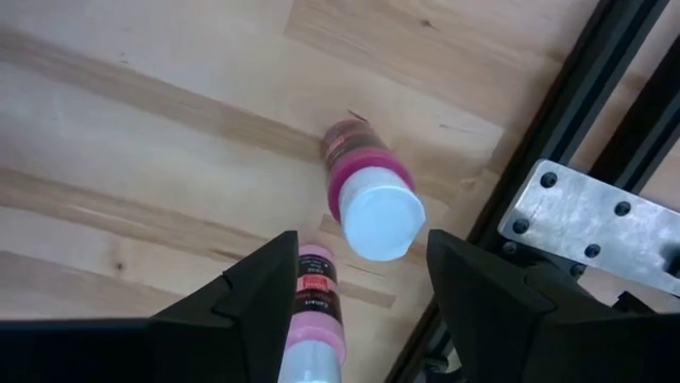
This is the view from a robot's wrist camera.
1. Compute the depth of pixel <532, 147> in camera coordinates. (in cm)
19.7
2. Which has the lower depth value, pixel <663, 226> or pixel <237, 36>?
pixel <237, 36>
3. How far does pixel <495, 211> lie from the point of view of this shot, in cm?
21.2
4. What's the depth to pixel <464, 210>, in cm?
22.4
5. Between pixel <330, 265> and pixel <532, 147>, how far is it, in cm?
13.7
6. Camera-to-pixel <61, 205> range, in cm?
20.3
